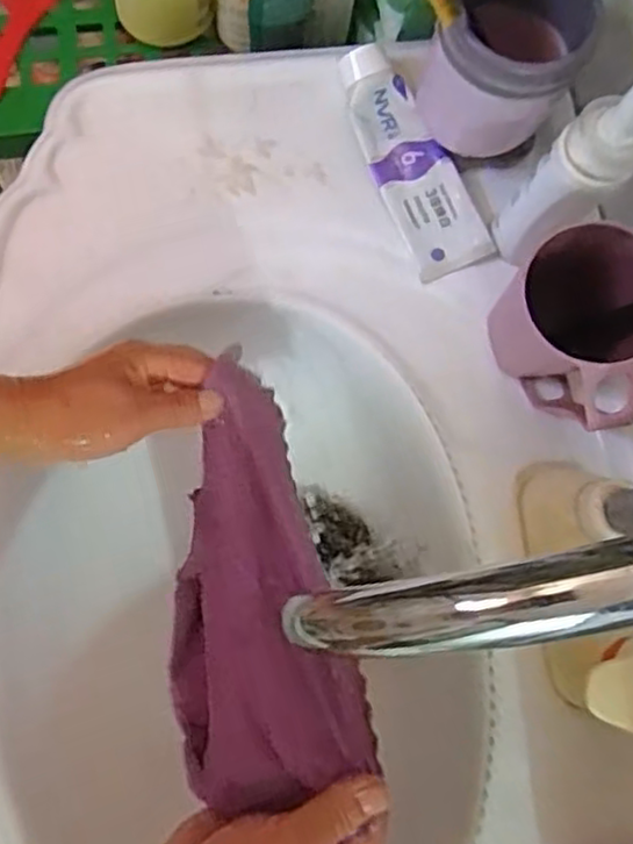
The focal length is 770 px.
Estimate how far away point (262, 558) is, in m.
0.39
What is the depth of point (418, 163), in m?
0.52
